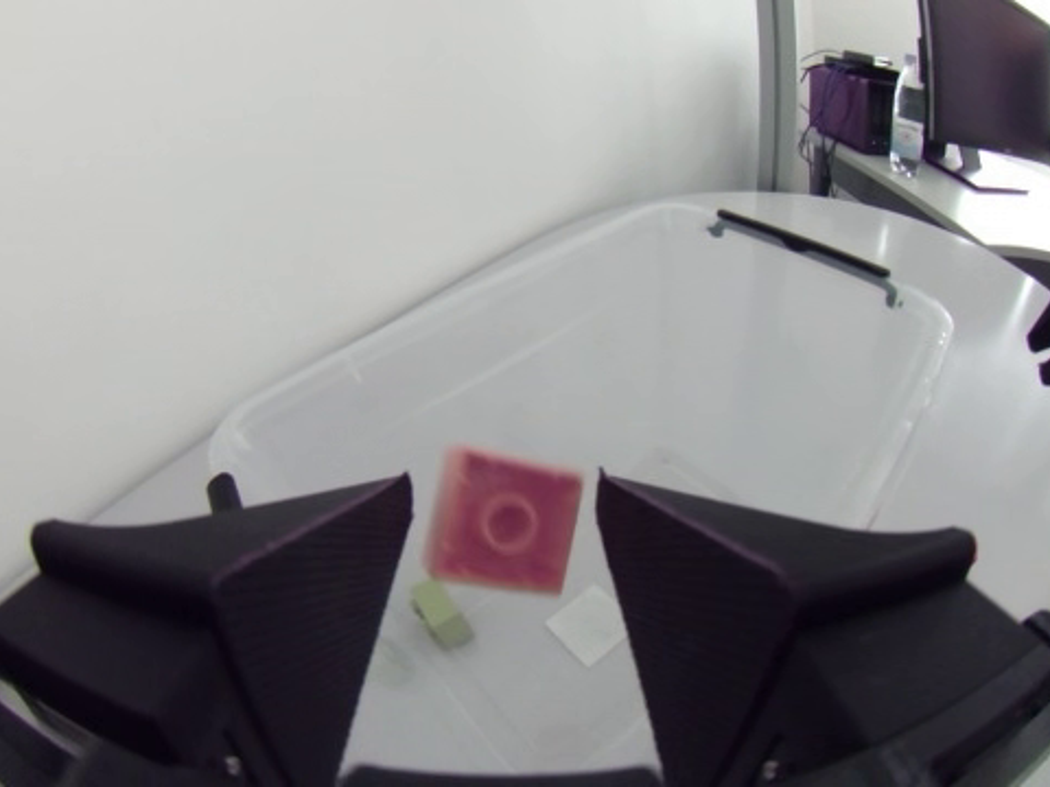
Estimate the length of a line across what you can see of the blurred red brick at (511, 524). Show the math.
True size ≈ 2.8 cm
Endpoints: (434, 509), (572, 536)
Size in the image = √((572 - 434)² + (536 - 509)²) = 141 px
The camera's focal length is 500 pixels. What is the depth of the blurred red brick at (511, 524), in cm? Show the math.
Distance = focal length × true size / size in the image = 500 × 2.8 / 141 = 9.9 cm
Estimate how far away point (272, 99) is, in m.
0.384
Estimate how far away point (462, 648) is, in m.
0.256
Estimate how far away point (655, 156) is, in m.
0.850
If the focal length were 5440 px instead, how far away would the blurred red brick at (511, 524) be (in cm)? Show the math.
Distance = focal length × true size / size in the image = 5440 × 2.8 / 141 = 108.0 cm
